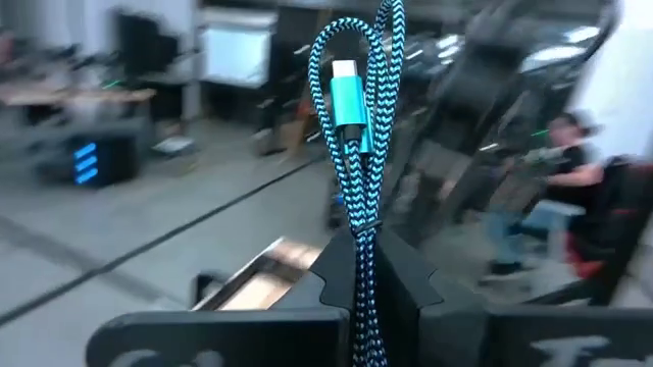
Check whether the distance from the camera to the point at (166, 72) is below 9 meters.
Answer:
Yes
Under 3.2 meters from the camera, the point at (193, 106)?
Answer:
No
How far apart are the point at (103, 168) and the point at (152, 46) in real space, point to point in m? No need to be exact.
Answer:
1.6 meters
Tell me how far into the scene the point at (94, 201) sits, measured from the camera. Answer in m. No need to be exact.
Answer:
2.9 meters
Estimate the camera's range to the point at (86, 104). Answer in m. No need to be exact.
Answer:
3.1 meters
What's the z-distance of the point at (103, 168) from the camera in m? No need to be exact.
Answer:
3.1 meters
